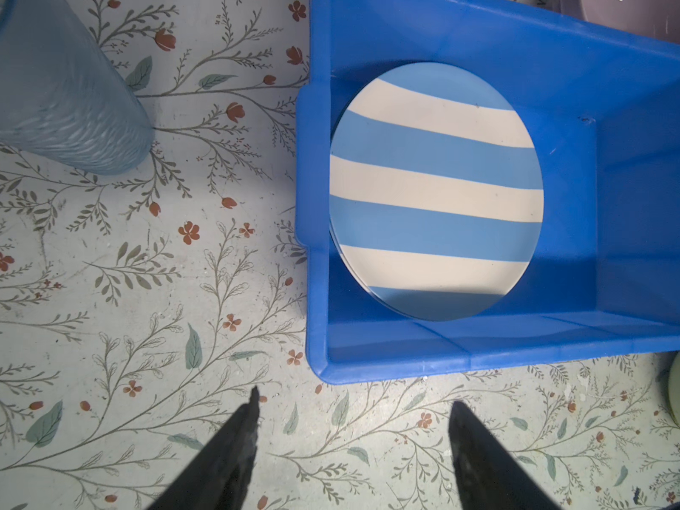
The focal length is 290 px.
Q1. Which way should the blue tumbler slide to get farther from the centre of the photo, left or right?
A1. left

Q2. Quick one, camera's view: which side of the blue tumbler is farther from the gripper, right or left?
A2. left

